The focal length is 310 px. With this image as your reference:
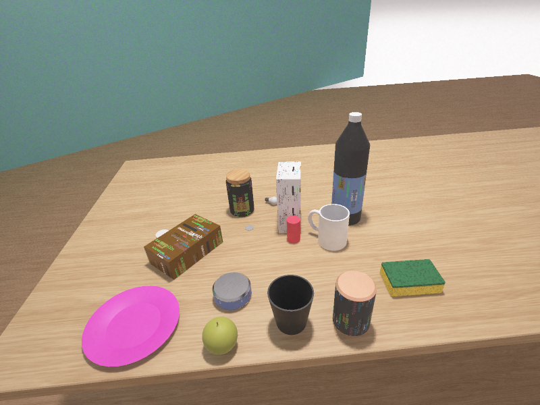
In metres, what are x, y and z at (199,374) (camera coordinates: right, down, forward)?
(-0.130, 0.316, 0.576)

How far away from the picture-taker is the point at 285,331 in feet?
2.018

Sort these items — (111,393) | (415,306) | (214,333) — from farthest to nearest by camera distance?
1. (111,393)
2. (415,306)
3. (214,333)

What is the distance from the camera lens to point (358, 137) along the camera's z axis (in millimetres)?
774

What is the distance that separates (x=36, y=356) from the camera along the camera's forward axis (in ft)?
1.998

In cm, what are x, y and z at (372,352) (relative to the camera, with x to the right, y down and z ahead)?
(19.2, 27.9, 58.3)

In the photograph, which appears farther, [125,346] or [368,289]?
[125,346]

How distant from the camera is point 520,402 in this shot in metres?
1.090

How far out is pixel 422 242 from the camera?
825mm

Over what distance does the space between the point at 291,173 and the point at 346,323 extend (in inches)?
15.21

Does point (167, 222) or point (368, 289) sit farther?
point (167, 222)

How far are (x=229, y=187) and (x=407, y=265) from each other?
0.513 m

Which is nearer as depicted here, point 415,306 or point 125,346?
point 125,346

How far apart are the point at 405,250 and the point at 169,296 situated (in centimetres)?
58.8

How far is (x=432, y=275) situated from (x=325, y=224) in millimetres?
259

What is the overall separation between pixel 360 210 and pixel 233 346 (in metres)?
0.504

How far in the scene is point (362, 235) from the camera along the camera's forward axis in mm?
861

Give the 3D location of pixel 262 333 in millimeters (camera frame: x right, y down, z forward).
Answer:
(-16, 262, 625)

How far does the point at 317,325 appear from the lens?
2.084 feet

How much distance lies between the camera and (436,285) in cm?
67.0

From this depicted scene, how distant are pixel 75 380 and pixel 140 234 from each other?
0.421 metres

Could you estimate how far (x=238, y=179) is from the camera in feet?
2.943

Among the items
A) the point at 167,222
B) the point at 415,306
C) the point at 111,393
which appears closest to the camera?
the point at 415,306
